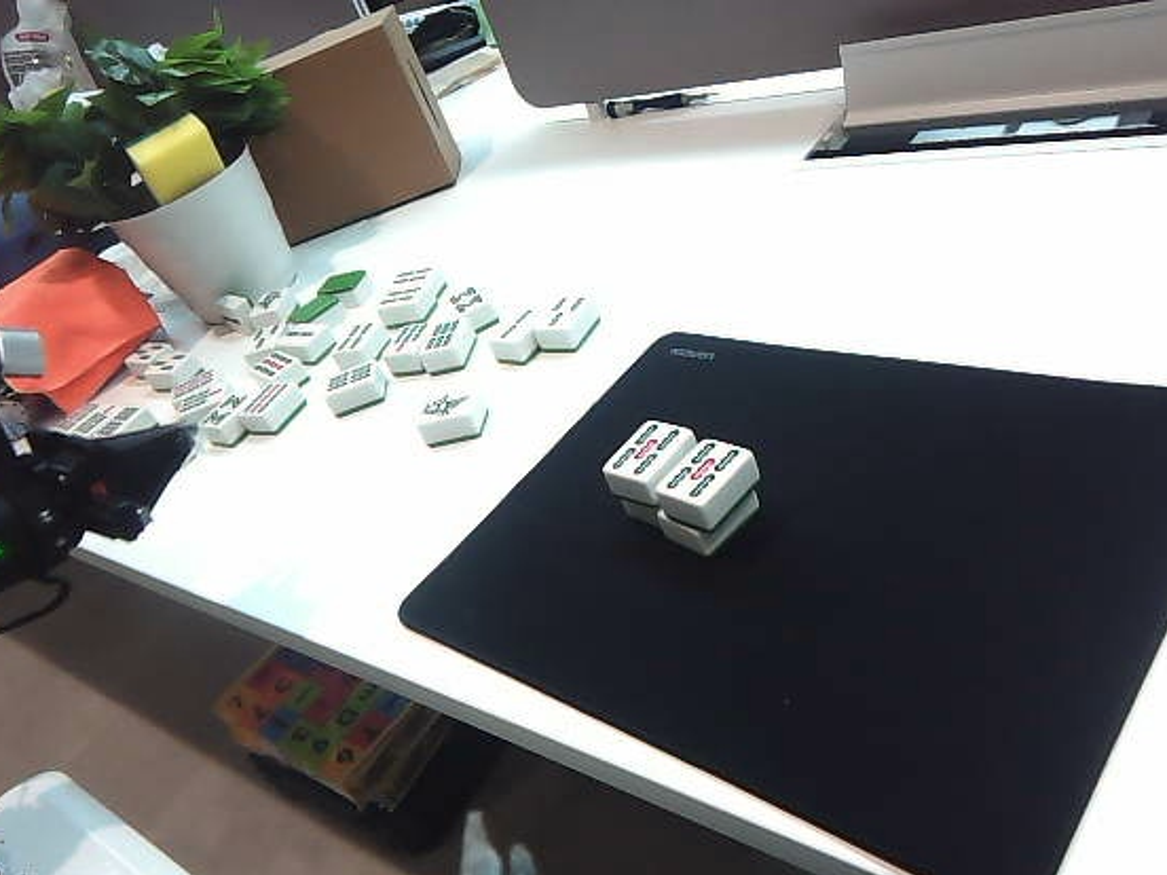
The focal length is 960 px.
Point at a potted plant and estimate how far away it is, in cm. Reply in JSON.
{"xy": [214, 241], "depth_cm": 91.8}
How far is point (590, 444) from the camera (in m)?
0.617
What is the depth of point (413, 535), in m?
0.615
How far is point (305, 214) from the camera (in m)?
1.085
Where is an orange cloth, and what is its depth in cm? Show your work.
Pixel: (75, 296)
Edge pixels: (19, 278), (113, 376)
Size in pixels = √((113 - 19)² + (376 - 278)²) = 136 px
Physical size ≈ 12.9 cm
Depth = focal length · physical size / size in pixels = 960 · 12.9 / 136 = 91.1 cm
